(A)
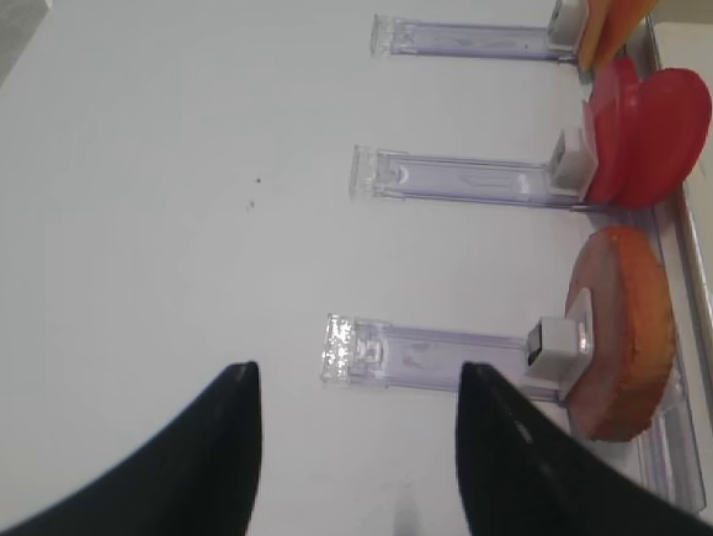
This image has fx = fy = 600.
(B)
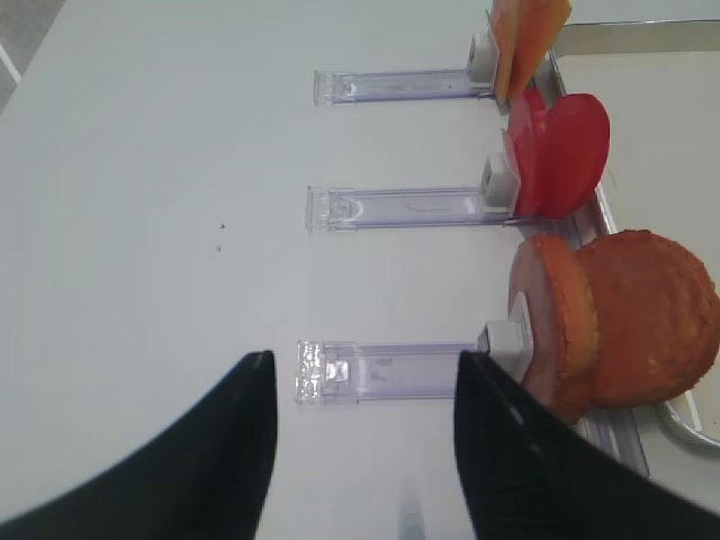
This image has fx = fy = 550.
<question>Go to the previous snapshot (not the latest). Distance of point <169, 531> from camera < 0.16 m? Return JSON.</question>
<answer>{"value": true}</answer>
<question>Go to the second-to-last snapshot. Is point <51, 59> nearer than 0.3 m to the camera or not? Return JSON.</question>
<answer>{"value": false}</answer>
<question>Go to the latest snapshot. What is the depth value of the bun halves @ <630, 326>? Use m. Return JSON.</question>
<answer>{"value_m": 0.273}</answer>
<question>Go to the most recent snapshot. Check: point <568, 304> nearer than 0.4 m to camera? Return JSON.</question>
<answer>{"value": true}</answer>
